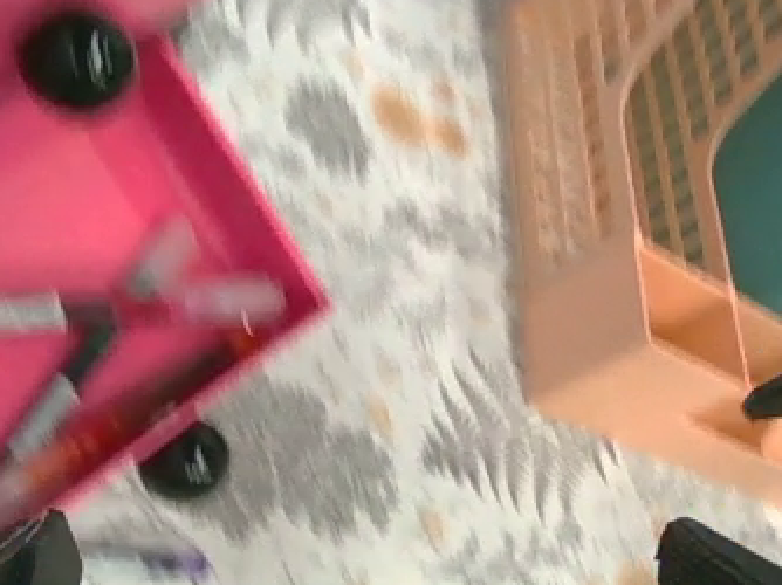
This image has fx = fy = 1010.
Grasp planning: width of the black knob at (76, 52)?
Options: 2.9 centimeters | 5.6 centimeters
2.9 centimeters
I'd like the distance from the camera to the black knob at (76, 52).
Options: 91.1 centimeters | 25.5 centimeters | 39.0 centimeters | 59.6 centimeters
25.5 centimeters
